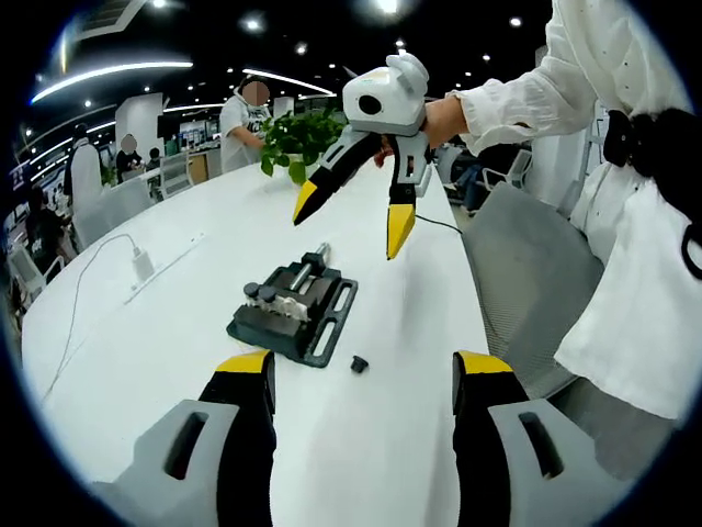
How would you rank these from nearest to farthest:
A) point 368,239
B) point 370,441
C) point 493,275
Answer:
point 370,441
point 493,275
point 368,239

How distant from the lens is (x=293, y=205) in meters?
0.65

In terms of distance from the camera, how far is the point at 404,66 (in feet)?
0.53

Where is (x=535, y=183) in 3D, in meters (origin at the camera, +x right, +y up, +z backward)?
(1.952, 0.795, -1.895)

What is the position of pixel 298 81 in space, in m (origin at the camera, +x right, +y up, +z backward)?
(-1.367, 4.042, -4.118)

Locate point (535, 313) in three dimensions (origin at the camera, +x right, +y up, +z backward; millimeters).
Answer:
(235, -75, -233)

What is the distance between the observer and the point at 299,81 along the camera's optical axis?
411.9cm

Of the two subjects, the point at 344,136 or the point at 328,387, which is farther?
the point at 344,136

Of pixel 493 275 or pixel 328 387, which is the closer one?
pixel 328 387

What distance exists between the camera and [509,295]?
0.959 feet

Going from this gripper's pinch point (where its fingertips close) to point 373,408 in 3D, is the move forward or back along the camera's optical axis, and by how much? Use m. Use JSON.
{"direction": "forward", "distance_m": 0.068}

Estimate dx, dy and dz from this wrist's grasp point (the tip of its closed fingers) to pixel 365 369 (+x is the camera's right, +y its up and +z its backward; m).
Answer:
(0.005, -0.060, -0.107)

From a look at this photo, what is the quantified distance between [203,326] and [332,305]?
184mm

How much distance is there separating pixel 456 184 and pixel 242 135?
2.28 m

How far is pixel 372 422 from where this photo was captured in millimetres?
171

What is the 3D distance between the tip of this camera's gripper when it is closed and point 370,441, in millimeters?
110

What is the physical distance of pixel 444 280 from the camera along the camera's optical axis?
0.36 meters

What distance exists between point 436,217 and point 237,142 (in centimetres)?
138.8

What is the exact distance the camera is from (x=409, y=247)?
1.498 ft

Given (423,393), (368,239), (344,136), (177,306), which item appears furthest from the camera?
(368,239)

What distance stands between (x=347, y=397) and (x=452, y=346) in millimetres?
139

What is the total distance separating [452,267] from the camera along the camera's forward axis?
1.306 feet

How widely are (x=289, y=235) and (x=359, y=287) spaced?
225mm

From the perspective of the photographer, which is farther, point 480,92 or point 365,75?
point 480,92

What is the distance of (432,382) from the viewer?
0.21 m

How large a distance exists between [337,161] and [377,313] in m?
0.19

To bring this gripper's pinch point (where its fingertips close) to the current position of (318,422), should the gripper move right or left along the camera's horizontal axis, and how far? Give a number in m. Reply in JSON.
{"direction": "left", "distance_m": 0.039}
